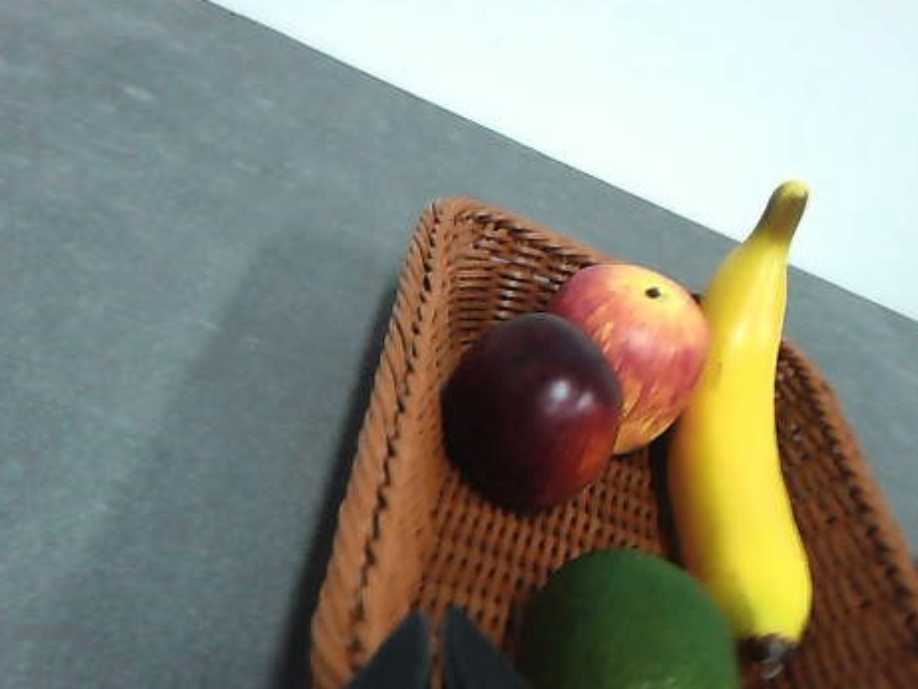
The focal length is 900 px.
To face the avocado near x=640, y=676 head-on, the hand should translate 4.8 cm right and 6.5 cm down.
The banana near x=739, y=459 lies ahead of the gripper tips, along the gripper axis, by 21.3 cm.
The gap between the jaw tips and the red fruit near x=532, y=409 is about 18.4 cm.
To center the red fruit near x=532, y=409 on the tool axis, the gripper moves 3.1 cm right and 3.2 cm down.
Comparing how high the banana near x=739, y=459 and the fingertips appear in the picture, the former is higher.
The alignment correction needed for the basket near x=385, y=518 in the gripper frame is 1.4 cm left and 2.9 cm down.
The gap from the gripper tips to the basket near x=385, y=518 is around 9.8 cm.
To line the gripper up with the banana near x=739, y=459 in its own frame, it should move 11.4 cm right and 6.4 cm down.
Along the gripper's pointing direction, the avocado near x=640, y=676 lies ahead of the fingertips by 7.9 cm.
